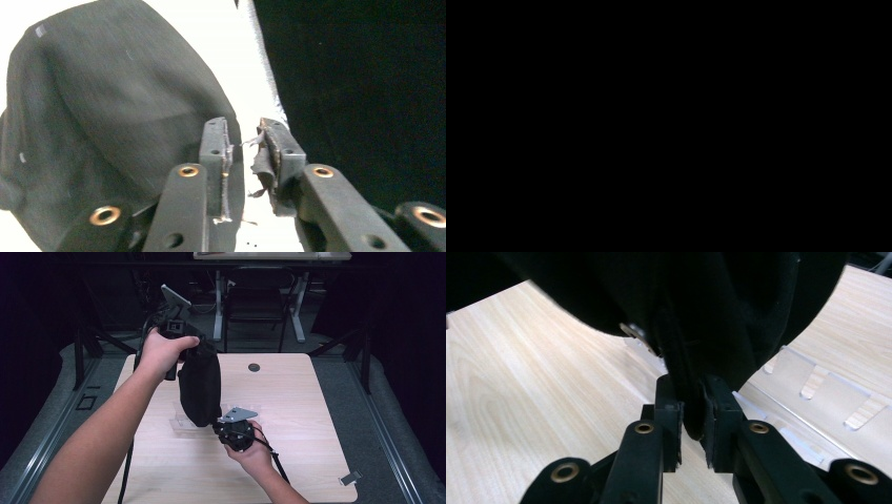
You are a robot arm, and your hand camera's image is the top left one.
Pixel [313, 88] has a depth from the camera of 112.8 centimeters.
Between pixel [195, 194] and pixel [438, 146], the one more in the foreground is pixel [195, 194].
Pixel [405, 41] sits 79.7 centimeters from the camera.
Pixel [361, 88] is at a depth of 97.3 centimeters.
